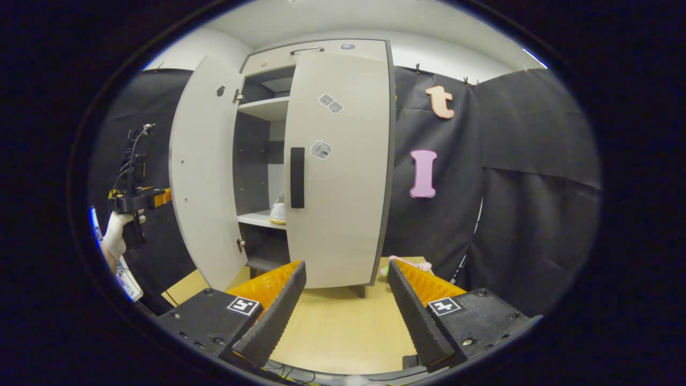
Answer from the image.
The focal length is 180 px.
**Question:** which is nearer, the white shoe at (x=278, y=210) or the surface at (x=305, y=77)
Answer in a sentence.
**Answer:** In this photo, of the white shoe at (x=278, y=210) and the surface at (x=305, y=77), the one closer to the camera is the surface at (x=305, y=77).

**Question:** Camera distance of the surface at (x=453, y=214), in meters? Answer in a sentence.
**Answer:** From the viewpoint of this photo, the surface at (x=453, y=214) is 0.933 meters away.

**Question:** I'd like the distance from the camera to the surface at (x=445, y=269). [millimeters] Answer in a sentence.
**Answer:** The surface at (x=445, y=269) lies at roughly 1026 millimeters from the camera.

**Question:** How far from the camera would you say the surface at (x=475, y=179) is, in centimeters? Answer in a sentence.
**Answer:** The camera sees the surface at (x=475, y=179) at a depth of 85.3 centimeters.

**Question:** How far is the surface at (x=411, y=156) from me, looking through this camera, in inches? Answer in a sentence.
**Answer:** The surface at (x=411, y=156) sits 35.8 inches from the camera.

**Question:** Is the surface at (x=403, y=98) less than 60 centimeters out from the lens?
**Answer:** No

